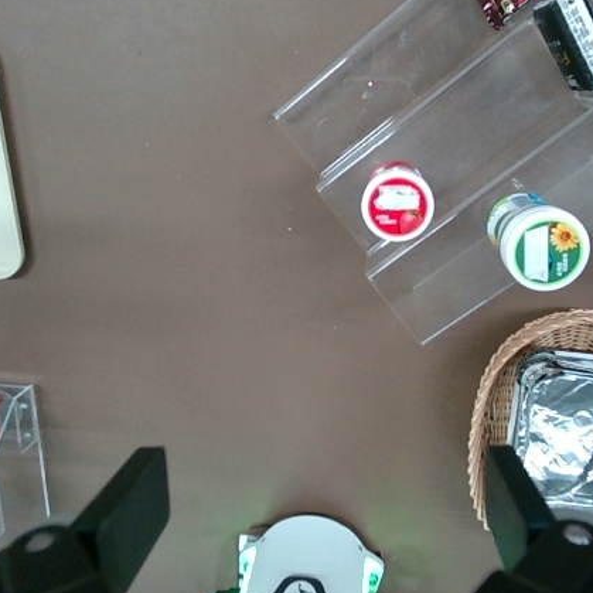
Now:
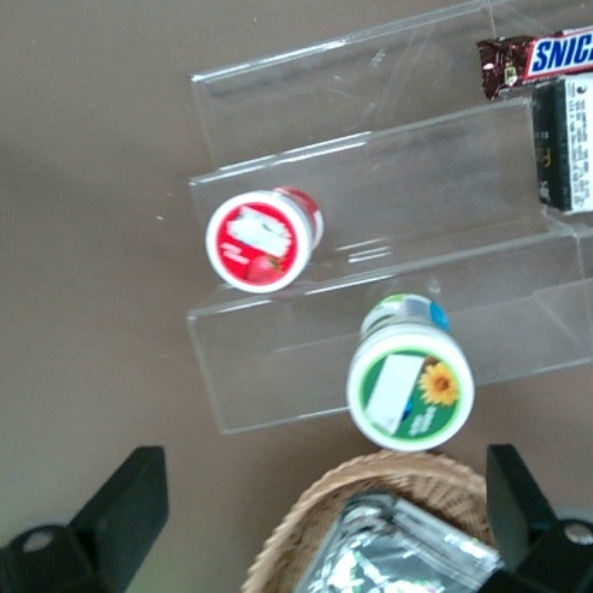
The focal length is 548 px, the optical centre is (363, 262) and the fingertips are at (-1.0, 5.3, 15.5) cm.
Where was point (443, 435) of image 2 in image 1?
[579, 268]
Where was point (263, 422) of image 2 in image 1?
[445, 325]
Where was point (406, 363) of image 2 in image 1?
[538, 233]
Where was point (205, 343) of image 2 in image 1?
[385, 289]
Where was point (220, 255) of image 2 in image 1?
[377, 225]
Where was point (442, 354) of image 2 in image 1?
[557, 218]
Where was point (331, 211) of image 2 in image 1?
[424, 165]
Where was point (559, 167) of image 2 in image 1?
[577, 61]
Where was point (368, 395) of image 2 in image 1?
[522, 263]
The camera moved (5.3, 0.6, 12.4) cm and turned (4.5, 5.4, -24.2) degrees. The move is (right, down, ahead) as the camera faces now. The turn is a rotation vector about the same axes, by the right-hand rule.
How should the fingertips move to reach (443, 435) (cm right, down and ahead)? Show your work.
Same point in image 1: (579, 268)
Lens distortion: small
Corrected for the turn = (579, 268) rotated by (-4.5, -5.4, 24.2) degrees = (495, 385)
Shift in x = 495 - 443 = 52 px
Pixels from centre = 495 - 363 = 132 px
Depth = (focal length * move right - pixels from centre * move ahead) / shift = (548 * 5.3 - 132 * 12.4) / 52 = (2904.4 - 1636.8) / 52 = 1267.6 / 52 = 24.4 cm
Right of the camera = (x - centre x) * depth / focal length = (443 - 363) * 24.4 / 548 = 3.6 cm
Down from the camera = (y - centre y) * depth / focal length = (435 - 262) * 24.4 / 548 = 7.7 cm
Offset = (right, down, depth) - fingertips = (3.6, 7.7, 24.4) - (-1.0, 5.3, 15.5) = (4.6, 2.4, 8.9) cm
Between the fingers? no
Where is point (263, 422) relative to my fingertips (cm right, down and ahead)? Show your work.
Same point in image 1: (445, 325)
Lens distortion: small
Corrected for the turn = (445, 325) rotated by (-4.5, -5.4, 24.2) degrees = (353, 385)
Shift in x = 353 - 263 = 90 px
Pixels from centre = 353 - 363 = -10 px
Depth = (focal length * move right - pixels from centre * move ahead) / shift = (548 * 5.3 - (-10) * 12.4) / 90 = (2904.4 - (-124)) / 90 = 3028.4 / 90 = 33.6 cm
Right of the camera = (x - centre x) * depth / focal length = (263 - 363) * 33.6 / 548 = -6.1 cm
Down from the camera = (y - centre y) * depth / focal length = (422 - 262) * 33.6 / 548 = 9.8 cm
Offset = (right, down, depth) - fingertips = (-6.1, 9.8, 33.6) - (-1.0, 5.3, 15.5) = (-5.1, 4.5, 18.1) cm
Between the fingers? no
